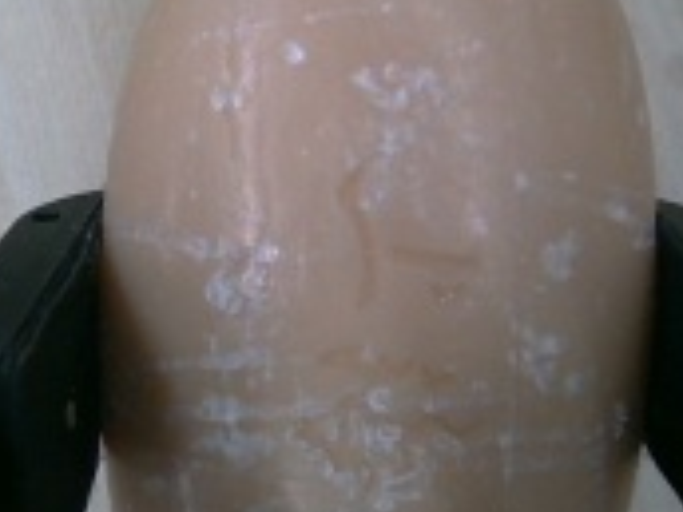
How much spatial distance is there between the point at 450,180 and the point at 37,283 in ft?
0.118

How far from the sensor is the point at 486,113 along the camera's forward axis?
72 mm

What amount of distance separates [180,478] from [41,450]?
0.013 meters

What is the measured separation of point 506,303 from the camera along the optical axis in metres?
0.073

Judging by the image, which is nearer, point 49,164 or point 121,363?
point 121,363

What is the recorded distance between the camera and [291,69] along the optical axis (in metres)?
0.071

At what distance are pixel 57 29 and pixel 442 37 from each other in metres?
0.083

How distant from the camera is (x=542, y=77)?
74mm

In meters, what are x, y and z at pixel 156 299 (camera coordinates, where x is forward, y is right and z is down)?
(0.075, -0.016, 0.004)

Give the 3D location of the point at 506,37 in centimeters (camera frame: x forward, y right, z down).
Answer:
(7.3, 1.4, -1.9)

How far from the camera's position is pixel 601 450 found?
0.080 meters

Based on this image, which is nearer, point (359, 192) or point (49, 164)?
point (359, 192)

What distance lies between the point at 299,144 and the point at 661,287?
4.0 centimetres

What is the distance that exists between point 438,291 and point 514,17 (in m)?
0.024

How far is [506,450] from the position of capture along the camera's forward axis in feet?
0.244

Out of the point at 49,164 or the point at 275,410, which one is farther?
the point at 49,164

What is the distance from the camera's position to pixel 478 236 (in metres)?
0.072

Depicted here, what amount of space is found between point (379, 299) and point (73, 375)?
0.028 metres

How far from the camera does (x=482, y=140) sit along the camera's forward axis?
7.2cm

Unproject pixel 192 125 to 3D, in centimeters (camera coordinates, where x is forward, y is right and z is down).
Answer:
(7.3, -1.3, -1.1)

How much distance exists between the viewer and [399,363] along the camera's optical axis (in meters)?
0.071
